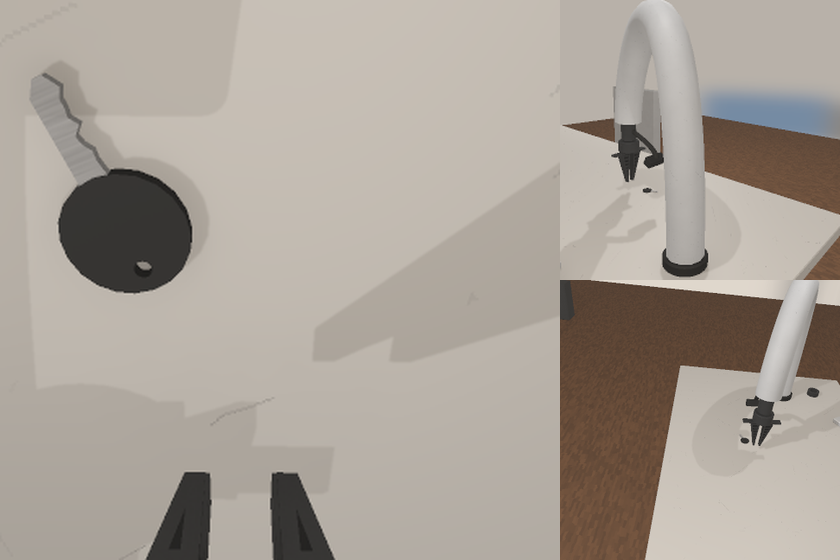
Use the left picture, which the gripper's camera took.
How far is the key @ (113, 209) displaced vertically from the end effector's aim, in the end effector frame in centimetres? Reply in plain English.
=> The TCP, moving up or down in the tool frame to center on the key @ (113, 209), needs to go 5.6 centimeters up.
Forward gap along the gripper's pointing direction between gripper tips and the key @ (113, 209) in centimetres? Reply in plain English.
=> Along the tool axis, the key @ (113, 209) sits beyond the tool tip by 2.3 centimeters.
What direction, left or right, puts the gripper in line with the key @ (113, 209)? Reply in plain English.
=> In the photo, the key @ (113, 209) is found to the left of the gripper.
